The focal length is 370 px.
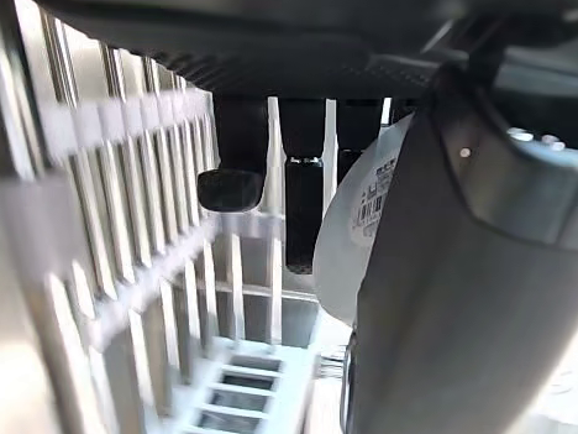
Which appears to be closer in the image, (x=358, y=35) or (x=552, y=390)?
(x=358, y=35)

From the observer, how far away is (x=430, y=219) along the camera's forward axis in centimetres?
5.2

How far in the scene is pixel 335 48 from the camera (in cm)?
5.4

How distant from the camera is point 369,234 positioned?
95 mm

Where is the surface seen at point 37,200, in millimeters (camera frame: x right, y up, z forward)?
(-95, 6, 154)

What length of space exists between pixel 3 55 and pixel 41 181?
0.046 m

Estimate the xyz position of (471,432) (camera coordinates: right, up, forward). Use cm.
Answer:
(3.3, -3.9, 6.4)

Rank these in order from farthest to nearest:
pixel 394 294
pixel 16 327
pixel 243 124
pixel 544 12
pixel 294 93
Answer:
pixel 16 327
pixel 243 124
pixel 294 93
pixel 394 294
pixel 544 12

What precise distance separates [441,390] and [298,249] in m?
0.100

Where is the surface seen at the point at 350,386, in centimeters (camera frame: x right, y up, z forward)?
(1.4, -3.8, 8.2)

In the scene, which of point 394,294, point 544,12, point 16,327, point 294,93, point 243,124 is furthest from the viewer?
point 16,327

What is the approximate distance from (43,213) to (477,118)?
16.4 cm

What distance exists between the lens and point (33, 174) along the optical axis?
151mm

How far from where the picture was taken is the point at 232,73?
79 millimetres

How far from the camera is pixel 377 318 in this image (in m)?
0.068

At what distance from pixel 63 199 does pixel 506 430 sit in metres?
0.173

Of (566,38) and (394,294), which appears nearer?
(566,38)

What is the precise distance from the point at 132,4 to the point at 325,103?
0.094 meters

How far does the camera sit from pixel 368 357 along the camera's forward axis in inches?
2.80

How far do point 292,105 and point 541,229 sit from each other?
0.108 meters

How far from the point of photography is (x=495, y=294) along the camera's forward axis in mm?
49

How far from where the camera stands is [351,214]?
3.96 inches
